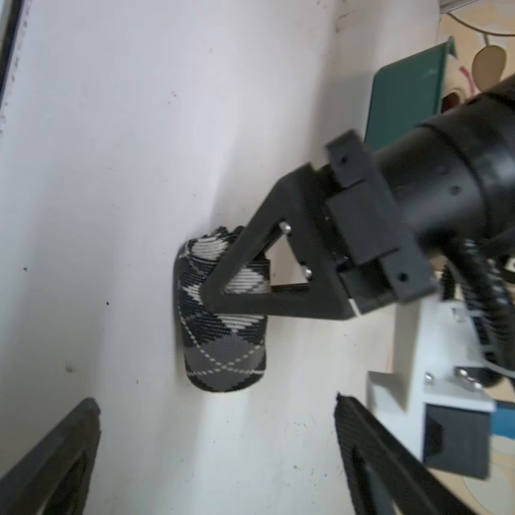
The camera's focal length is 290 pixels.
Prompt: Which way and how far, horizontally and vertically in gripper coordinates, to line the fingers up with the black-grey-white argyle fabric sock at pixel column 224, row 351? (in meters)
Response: You'd move 0.005 m to the right and 0.032 m down.

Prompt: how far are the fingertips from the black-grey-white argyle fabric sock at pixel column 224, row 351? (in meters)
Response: 0.067 m away.

